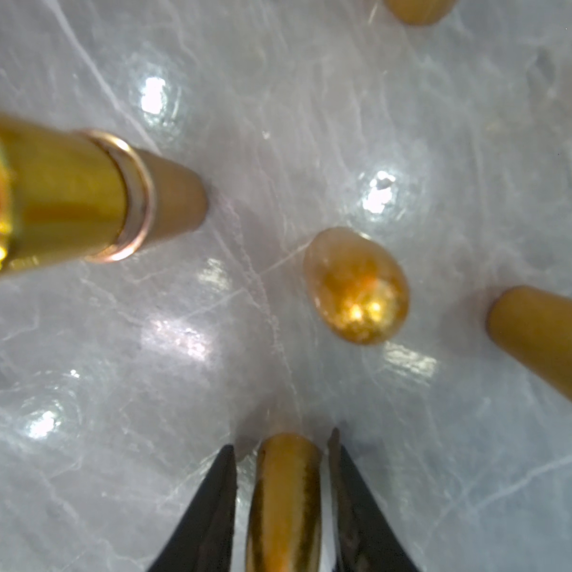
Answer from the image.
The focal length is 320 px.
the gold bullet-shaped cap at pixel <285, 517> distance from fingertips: 2 cm
